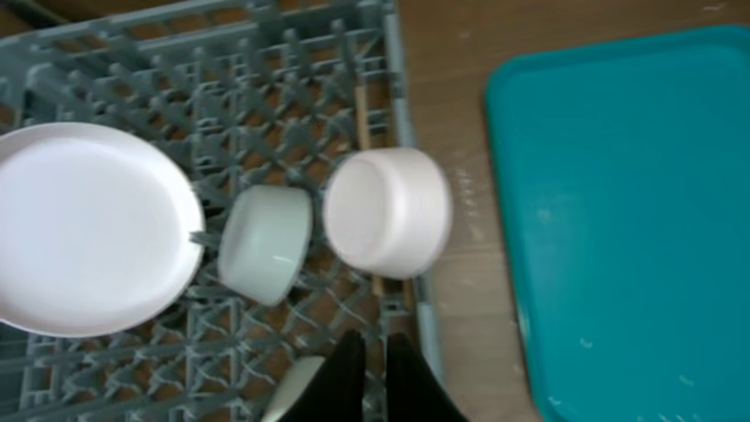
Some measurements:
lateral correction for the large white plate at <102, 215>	left
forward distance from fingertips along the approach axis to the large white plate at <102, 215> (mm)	240
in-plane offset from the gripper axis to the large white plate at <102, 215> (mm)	left by 253, then down by 84
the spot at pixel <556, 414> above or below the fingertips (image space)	below
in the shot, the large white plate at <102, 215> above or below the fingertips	above
